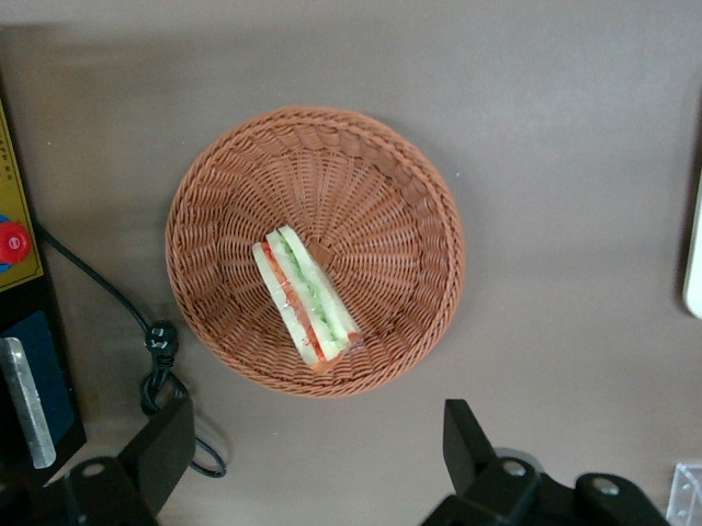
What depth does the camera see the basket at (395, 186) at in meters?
0.429 meters.
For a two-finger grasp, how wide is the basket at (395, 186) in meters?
0.288 meters.
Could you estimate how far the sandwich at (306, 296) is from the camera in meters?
0.391 meters.
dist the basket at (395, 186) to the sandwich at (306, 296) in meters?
0.142 meters.
